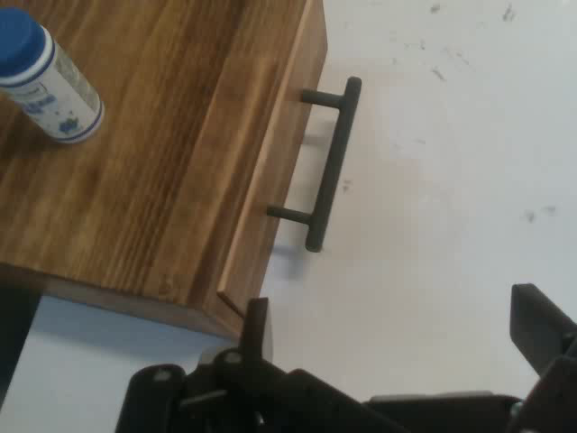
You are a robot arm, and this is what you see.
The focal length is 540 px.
**Question:** What's the depth to the spot at pixel (287,223)?
**Answer:** 0.550 metres

**Question:** By what amount is the spot at pixel (65,372) deeper than the spot at pixel (122,177)?
**Answer:** 0.083 metres

**Question:** How far do you reckon the spot at pixel (65,372) is from the spot at pixel (463,342)?
**Answer:** 0.370 metres

**Question:** Is distance camera to the spot at pixel (463,342) smaller than 0.3 metres? Reply YES or NO.
**Answer:** NO

**Question:** How far away from the viewer does the spot at pixel (540,174) sit?
**Answer:** 0.537 metres

**Question:** How far does the spot at pixel (84,375) lie from the point of view of this shot?
**Answer:** 0.518 metres

**Question:** How far back from the lens is the spot at pixel (477,142)?
**Answer:** 0.559 metres

**Question:** What's the distance between the spot at pixel (84,375) and the spot at pixel (540,174)?
**Answer:** 0.478 metres

